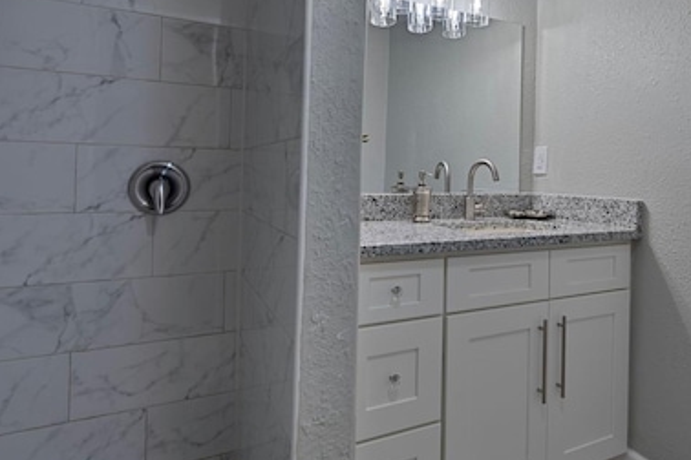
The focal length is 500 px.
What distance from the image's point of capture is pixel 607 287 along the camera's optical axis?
1.57 metres

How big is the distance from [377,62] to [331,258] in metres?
1.19

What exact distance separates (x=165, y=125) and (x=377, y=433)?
1.08 m

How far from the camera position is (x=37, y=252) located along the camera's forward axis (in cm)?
156

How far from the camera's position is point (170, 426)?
67.8 inches

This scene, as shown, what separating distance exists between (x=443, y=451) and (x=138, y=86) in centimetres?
135

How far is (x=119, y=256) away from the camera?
5.33 feet

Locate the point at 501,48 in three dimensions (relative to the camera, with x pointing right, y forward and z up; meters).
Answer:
(0.67, 2.00, 0.78)

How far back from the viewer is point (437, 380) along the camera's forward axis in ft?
4.46

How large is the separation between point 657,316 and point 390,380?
937 millimetres

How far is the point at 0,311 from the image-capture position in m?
1.54

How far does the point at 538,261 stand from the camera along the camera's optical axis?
4.74ft

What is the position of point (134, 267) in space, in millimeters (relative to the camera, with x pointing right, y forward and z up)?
(-600, 1639, -98)

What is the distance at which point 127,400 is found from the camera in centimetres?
167

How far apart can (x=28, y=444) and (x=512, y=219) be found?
165 centimetres

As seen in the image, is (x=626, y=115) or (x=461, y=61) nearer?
(x=626, y=115)

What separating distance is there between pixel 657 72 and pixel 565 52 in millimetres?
459

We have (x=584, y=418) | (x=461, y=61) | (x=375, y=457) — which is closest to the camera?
(x=375, y=457)

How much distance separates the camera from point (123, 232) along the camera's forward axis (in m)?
1.62

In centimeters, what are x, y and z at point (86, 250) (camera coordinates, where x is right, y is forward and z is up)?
(-71, 160, -5)

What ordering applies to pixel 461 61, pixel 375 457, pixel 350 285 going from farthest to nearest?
pixel 461 61, pixel 375 457, pixel 350 285

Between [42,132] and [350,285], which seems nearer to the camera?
[350,285]

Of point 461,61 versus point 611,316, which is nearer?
point 611,316
